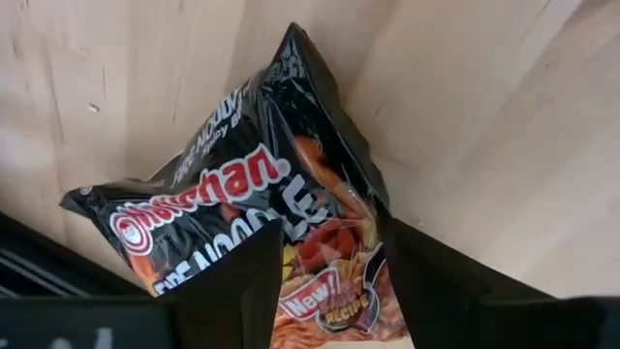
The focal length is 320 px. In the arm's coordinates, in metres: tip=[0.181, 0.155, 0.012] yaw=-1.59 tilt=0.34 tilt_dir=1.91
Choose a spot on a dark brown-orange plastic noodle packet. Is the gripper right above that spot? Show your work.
Dark brown-orange plastic noodle packet: pixel (274, 163)
Where the gripper would land: (339, 231)
Error right in the image ~ -0.021 m
Error up in the image ~ 0.025 m
Image right, in the arm's axes = (cos(yaw), sin(yaw)) = (cos(-1.59), sin(-1.59)) = (-0.019, -1.000)
Image up, in the arm's axes = (-sin(yaw), cos(yaw)) = (1.000, -0.019)
Move = error right * image right + error up * image up = -0.021 * (-0.019, -1.000) + 0.025 * (1.000, -0.019) = (0.025, 0.021) m
Goal = tip + move = (0.181, 0.155) + (0.025, 0.021) = (0.206, 0.176) m
Distance to move = sqrt(0.025**2 + 0.021**2) = 0.033 m
Lined up (within 0.02 m)? 0.033 >= 0.02, so no
